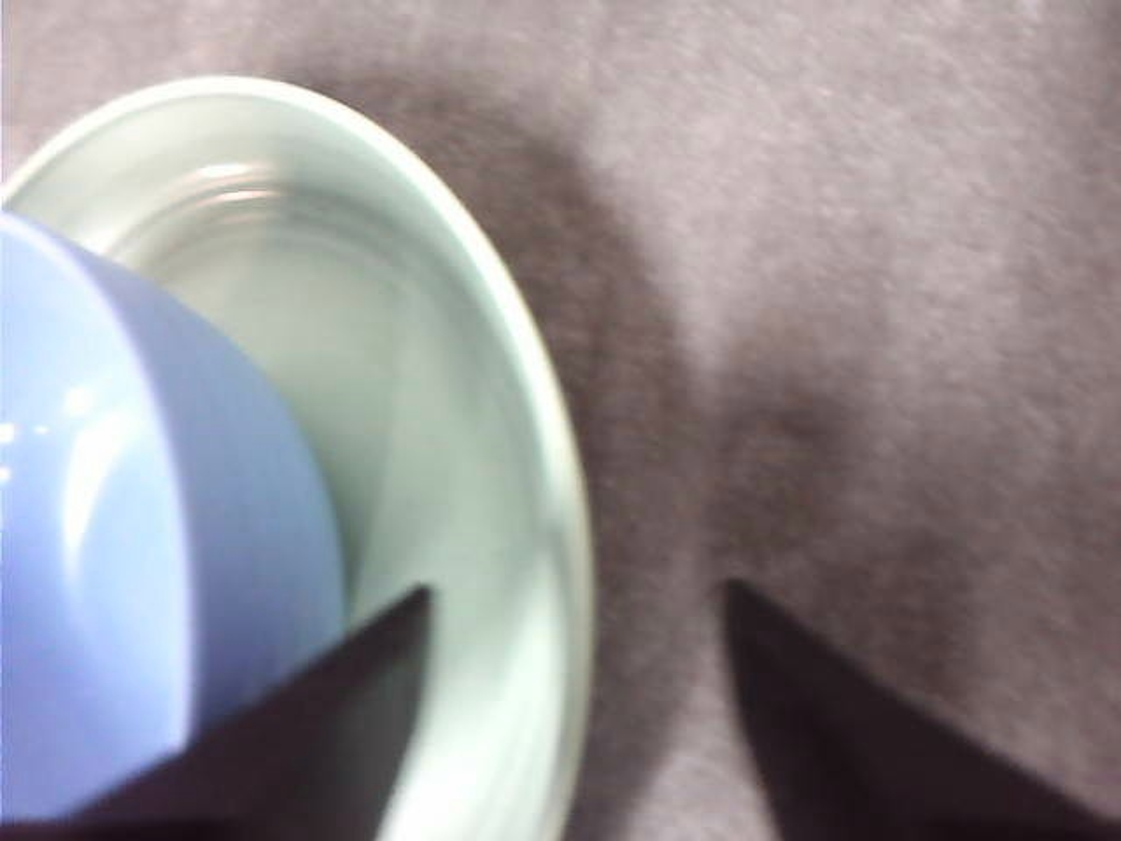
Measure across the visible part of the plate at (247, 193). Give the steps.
Actual span ≈ 15.0 cm
Opposite edges: (165, 85), (573, 774)
Apparent span = sqrt((573 - 165)^2 + (774 - 85)^2) = 801 px
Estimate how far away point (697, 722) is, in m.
0.13
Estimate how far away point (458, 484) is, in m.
0.14
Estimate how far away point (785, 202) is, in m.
0.13
